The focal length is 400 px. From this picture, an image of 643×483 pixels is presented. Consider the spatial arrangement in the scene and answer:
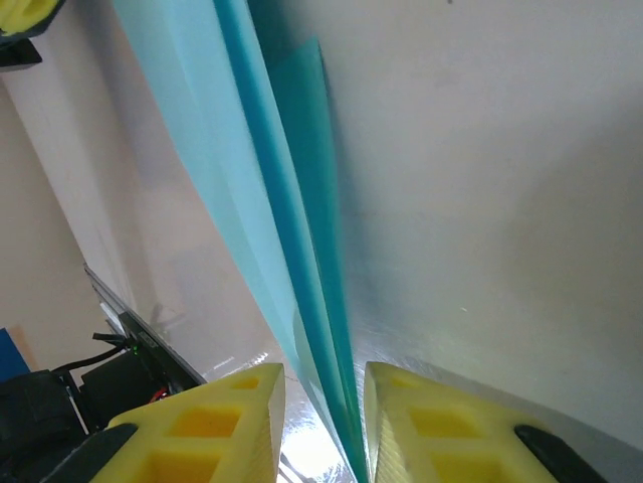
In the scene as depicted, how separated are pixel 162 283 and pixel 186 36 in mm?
199

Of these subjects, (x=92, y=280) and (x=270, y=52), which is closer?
(x=270, y=52)

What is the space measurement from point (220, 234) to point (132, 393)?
29.2 cm

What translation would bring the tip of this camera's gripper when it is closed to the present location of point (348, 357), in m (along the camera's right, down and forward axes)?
(0.006, -0.003, 0.011)

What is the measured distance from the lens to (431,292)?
3.24 inches

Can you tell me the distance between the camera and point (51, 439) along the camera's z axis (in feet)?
1.00

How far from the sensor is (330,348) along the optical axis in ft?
0.33

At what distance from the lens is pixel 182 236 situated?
7.58 inches

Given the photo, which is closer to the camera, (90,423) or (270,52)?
(270,52)

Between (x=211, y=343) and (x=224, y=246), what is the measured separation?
0.315ft

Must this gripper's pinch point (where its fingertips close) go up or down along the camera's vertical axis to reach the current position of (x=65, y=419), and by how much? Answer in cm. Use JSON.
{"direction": "down", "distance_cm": 11.1}

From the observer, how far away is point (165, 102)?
142mm

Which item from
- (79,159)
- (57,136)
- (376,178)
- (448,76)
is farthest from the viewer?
(57,136)

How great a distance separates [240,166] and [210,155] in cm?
3.6

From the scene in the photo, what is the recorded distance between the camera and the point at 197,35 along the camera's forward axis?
92 mm

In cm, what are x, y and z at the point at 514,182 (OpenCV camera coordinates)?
(3.0, -0.9, 6.0)

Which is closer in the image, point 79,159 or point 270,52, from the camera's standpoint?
point 270,52

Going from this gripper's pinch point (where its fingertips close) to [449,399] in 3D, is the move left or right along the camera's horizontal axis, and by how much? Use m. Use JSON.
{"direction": "right", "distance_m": 0.023}

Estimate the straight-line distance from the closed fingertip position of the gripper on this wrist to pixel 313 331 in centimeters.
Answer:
1.3

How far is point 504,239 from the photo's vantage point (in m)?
0.07

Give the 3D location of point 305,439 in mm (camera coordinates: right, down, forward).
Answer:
(-6, 87, 172)

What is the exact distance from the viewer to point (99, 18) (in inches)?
6.39

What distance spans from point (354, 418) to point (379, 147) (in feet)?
0.22

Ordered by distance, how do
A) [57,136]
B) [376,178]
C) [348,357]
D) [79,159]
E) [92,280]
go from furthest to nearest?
1. [92,280]
2. [57,136]
3. [79,159]
4. [348,357]
5. [376,178]

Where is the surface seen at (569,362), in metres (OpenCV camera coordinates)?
(0.042, 0.020, 0.065)

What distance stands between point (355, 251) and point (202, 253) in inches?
4.09

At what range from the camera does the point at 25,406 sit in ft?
1.04
